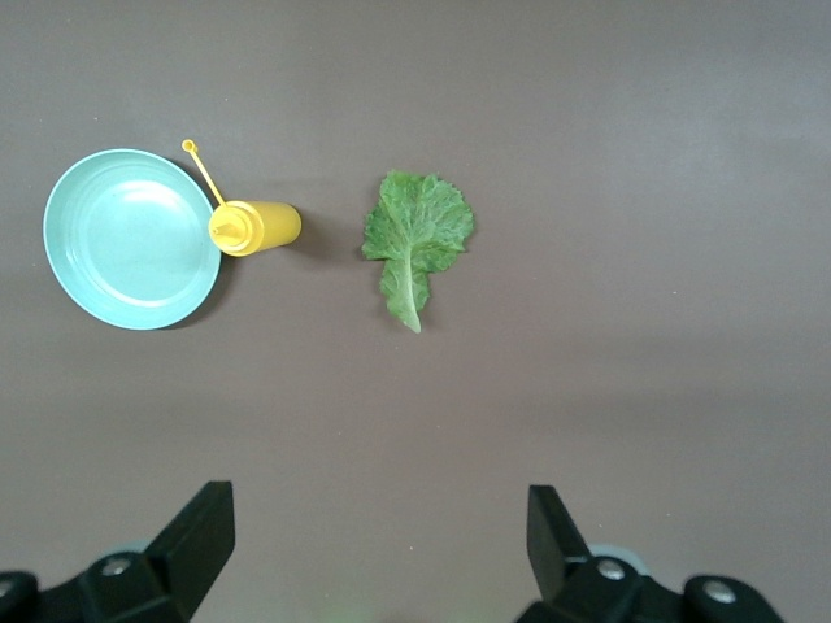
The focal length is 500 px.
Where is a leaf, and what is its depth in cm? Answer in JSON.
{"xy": [420, 226], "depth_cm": 55.0}
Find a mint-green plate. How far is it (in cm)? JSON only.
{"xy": [134, 256], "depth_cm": 57.4}
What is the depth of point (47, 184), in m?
0.567
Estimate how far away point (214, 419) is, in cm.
61.5
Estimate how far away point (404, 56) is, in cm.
53.0
